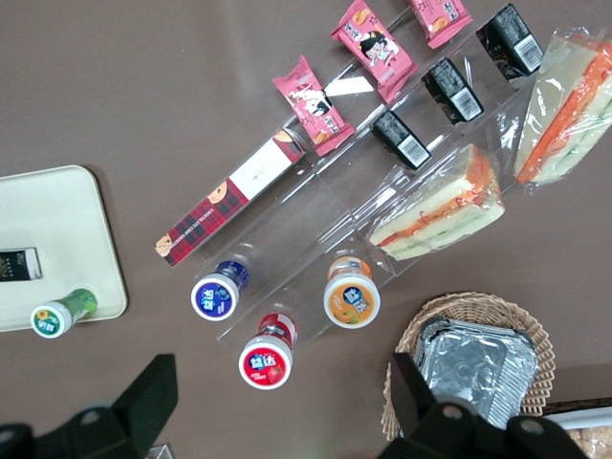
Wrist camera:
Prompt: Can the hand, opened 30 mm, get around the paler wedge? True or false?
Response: false

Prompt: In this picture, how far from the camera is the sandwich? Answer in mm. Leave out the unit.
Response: 324

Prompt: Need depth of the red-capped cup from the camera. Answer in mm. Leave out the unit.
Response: 383

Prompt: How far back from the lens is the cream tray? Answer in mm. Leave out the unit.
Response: 621

